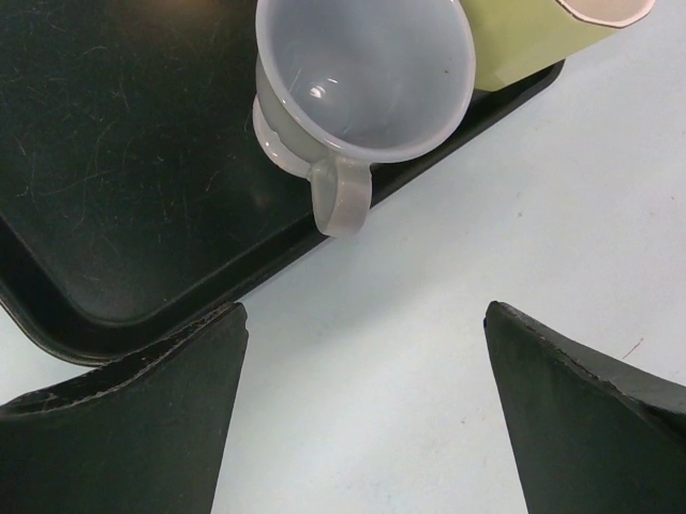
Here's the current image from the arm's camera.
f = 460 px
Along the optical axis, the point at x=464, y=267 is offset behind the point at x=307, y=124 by 0.128 meters.
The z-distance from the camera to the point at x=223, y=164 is 0.241 meters.
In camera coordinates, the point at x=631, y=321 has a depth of 0.327 meters.
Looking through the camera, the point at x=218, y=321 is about 0.123 meters away.
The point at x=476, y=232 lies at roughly 0.288 meters from the camera.
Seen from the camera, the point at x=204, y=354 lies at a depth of 0.111 meters.
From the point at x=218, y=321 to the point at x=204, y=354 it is 0.014 meters.
